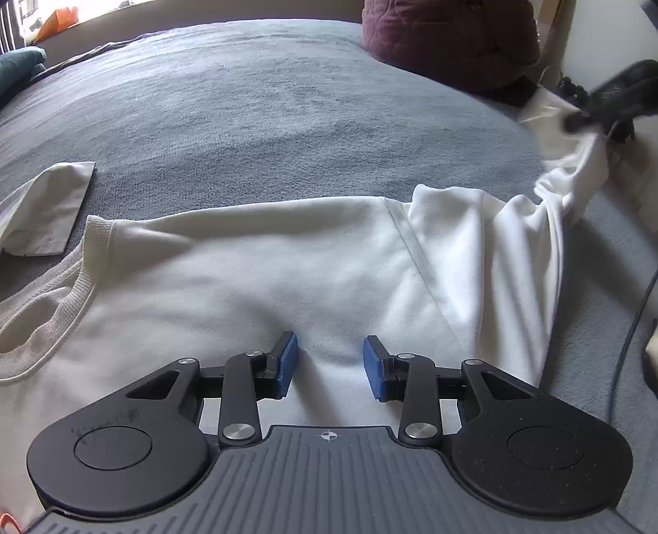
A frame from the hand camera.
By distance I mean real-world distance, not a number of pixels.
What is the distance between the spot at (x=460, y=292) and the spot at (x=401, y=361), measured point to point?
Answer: About 94 millimeters.
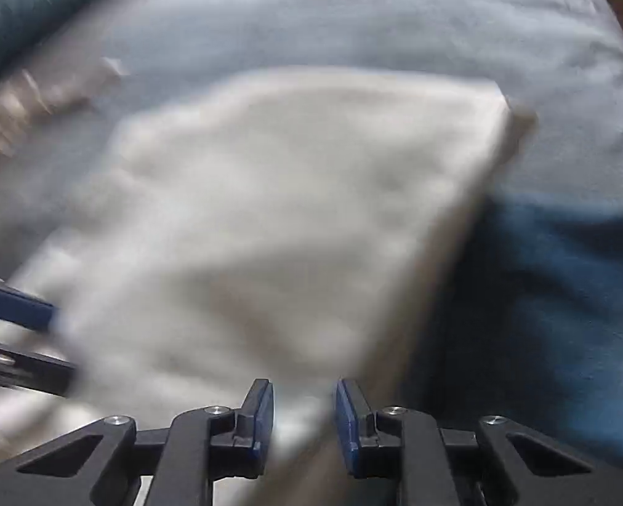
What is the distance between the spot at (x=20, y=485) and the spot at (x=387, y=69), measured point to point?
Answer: About 626 millimeters.
